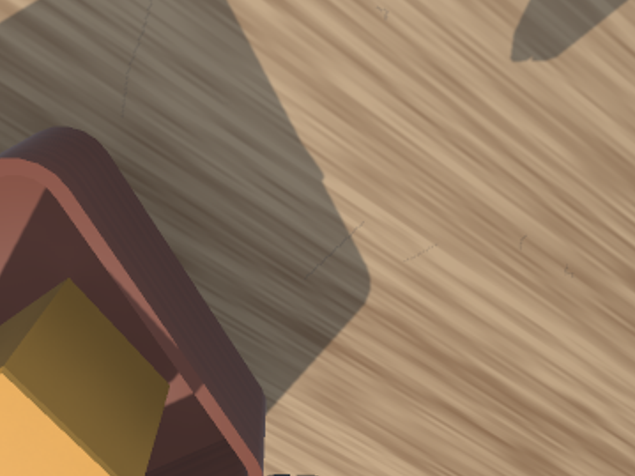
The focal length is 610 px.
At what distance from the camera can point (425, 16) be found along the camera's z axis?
12.4 centimetres

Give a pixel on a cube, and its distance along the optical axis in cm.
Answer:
[29, 430], 11.0 cm

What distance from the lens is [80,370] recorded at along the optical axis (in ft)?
0.40

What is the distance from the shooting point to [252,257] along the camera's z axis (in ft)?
0.47

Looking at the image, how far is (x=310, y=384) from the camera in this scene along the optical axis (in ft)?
0.51

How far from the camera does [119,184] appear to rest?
0.13m

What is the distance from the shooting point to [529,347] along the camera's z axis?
15.5 cm
